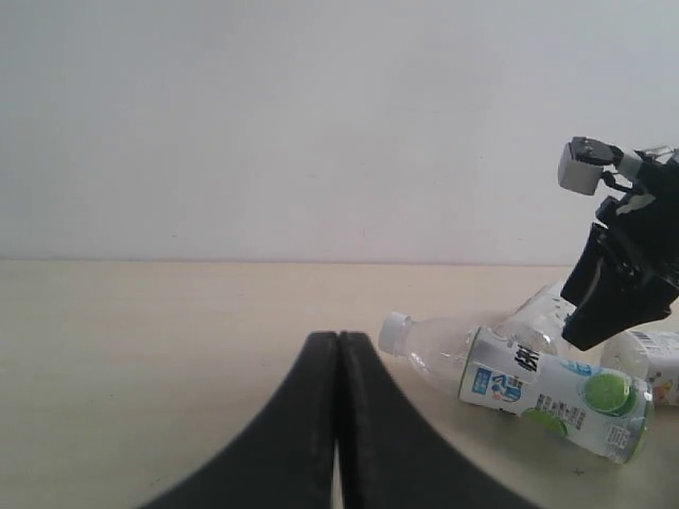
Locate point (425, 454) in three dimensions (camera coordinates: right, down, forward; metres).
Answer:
(0.012, 0.030, 0.071)

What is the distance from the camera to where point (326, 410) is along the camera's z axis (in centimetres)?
8.4

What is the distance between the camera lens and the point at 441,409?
465mm

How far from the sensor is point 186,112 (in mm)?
596

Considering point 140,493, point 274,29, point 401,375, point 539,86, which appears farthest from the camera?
point 539,86

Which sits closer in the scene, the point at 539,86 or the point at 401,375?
the point at 401,375

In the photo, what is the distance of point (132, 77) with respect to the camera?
56.8 cm

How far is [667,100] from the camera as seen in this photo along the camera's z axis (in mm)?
717

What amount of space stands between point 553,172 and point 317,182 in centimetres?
33.3

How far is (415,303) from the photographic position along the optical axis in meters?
0.644

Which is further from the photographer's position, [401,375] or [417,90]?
[417,90]

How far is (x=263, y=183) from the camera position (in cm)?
65.2

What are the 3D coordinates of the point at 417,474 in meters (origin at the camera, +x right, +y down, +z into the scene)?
(0.010, 0.030, 0.066)

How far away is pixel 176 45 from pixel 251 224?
229 millimetres

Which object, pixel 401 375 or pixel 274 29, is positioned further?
pixel 274 29

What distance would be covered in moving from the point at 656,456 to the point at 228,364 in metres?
0.378

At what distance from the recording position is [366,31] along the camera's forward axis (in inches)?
23.37

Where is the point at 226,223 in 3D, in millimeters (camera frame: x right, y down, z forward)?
(-142, -10, 667)

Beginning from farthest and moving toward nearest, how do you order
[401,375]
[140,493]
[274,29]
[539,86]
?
[539,86] → [274,29] → [401,375] → [140,493]

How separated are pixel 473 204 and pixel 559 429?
0.383 metres

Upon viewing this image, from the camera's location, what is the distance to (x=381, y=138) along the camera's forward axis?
0.656 metres

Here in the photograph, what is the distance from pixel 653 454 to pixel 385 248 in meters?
0.387

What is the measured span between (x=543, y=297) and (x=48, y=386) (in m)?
0.485
